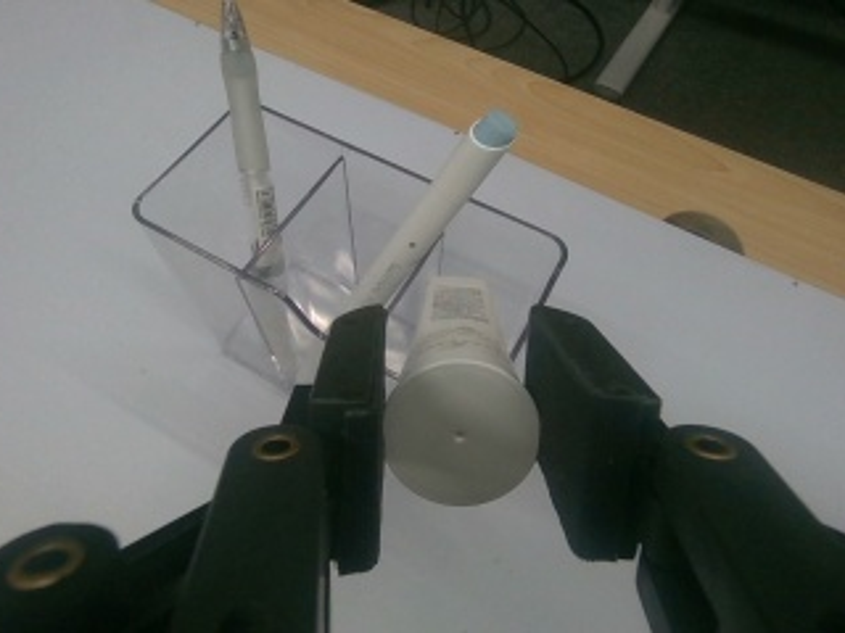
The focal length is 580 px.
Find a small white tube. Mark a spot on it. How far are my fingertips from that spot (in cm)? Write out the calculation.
Where the fingertips would meet: pixel (439, 349), depth ≈ 11.2 cm
Small white tube: pixel (460, 423), depth ≈ 8.7 cm
Ahead = object depth − fingertip depth = 8.7 − 11.2 = -2.5 cm
Right of the fingertips ≈ 0.1 cm
Down from the fingertips ≈ 1.0 cm
Distance = √(ahead² + right² + down²) = √((-2.5)² + 0.1² + 1.0²) = 2.7 cm
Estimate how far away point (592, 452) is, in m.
0.074
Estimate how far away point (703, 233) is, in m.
0.327
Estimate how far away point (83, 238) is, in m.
0.302
